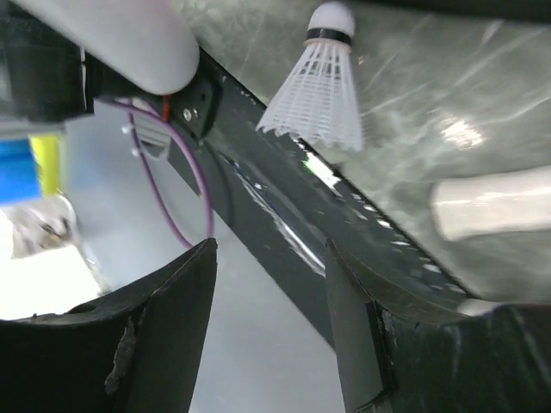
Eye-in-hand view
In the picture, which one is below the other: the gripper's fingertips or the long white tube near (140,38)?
the gripper's fingertips
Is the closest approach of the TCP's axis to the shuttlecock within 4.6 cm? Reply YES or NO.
YES
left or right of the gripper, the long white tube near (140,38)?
left
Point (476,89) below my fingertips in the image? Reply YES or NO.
NO
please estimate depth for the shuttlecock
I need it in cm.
18.8
